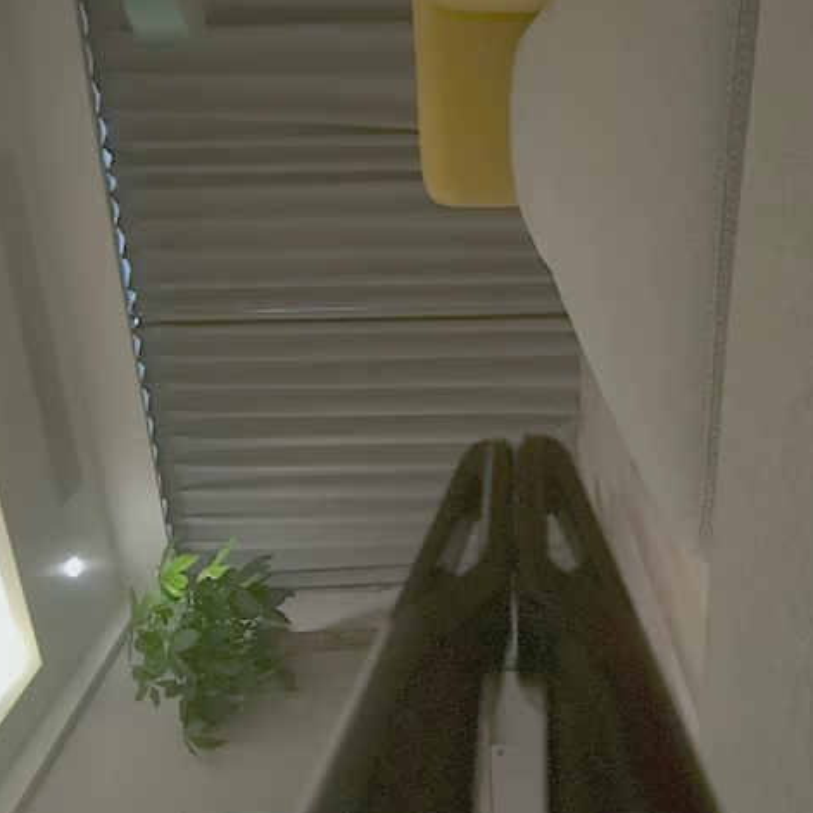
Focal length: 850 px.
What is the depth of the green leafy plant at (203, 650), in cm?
355.3
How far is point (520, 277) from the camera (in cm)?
383.1
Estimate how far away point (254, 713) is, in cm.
346.1
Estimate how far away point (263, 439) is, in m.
4.105
